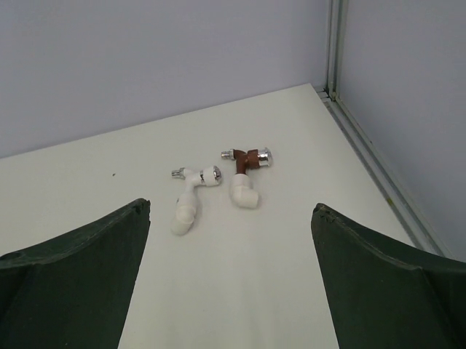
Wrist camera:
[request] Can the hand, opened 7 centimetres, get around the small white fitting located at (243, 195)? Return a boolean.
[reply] true
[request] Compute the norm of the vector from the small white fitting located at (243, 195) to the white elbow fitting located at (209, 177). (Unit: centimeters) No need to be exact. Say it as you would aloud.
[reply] nine centimetres
